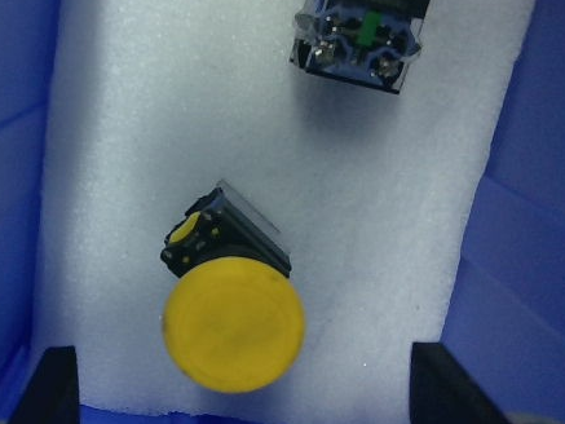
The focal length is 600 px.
Q: When a scanner sweeps this picture from top to bottom, does it reach the yellow button at pixel (234, 316) later than the white foam?
A: yes
Q: Which of the yellow button at pixel (234, 316) or the white foam sits with a smaller gap to the image's upper border?
A: the white foam
